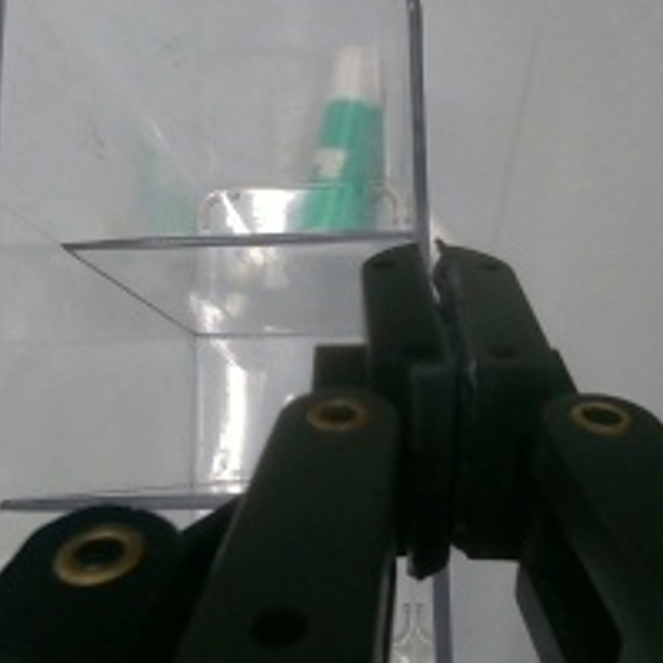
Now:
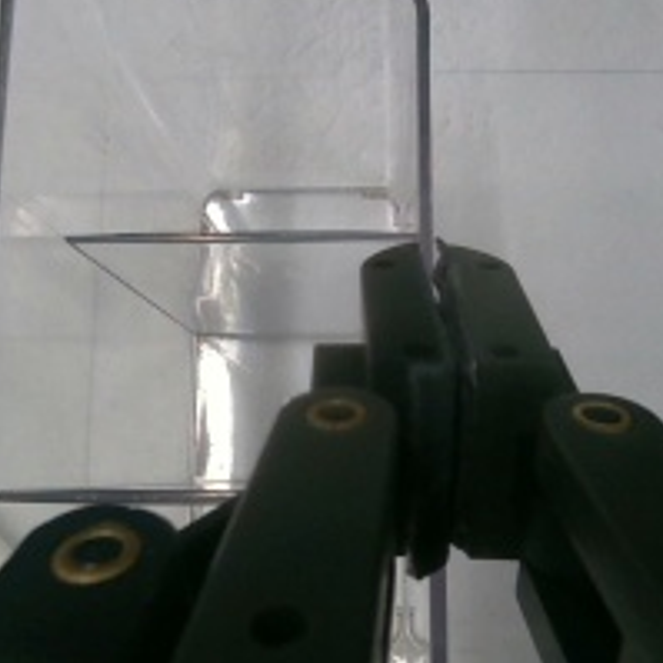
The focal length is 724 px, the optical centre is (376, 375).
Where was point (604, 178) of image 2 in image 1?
out of view
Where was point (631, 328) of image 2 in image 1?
out of view
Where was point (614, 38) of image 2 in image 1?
out of view
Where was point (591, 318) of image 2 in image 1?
out of view
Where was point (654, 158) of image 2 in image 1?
out of view
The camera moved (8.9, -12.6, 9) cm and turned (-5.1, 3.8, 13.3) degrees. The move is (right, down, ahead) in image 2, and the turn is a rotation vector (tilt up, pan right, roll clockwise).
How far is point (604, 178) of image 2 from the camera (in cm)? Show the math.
Same point in image 1: out of view, so can't triangulate
Depth by eye ≈ 20.1 cm
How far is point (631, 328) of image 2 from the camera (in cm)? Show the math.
Same point in image 1: out of view, so can't triangulate
Depth by eye ≈ 19.4 cm
